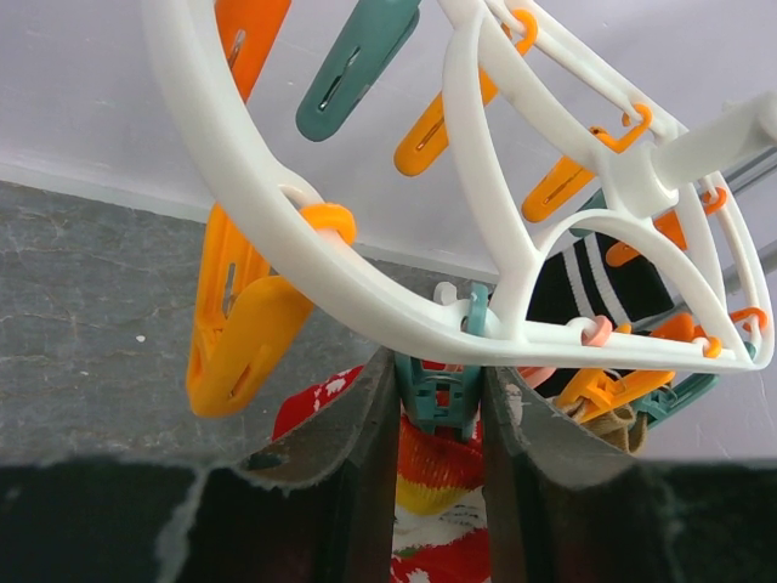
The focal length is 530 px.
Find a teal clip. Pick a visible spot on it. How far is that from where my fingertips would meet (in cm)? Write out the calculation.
Where the fingertips would meet: pixel (441, 359), depth ≈ 14.9 cm
Teal clip: pixel (330, 103), depth ≈ 17.6 cm
Forward = object depth - fingertip depth = 17.6 - 14.9 = 2.7 cm
Right of the fingertips ≈ -3.7 cm
Down from the fingertips ≈ -8.2 cm
Distance = sqrt(forward^2 + right^2 + down^2) = sqrt(2.7^2 + (-3.7)^2 + (-8.2)^2) = 9.4 cm
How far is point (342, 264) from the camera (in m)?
0.096
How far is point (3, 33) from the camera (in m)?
0.413
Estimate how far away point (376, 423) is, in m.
0.092
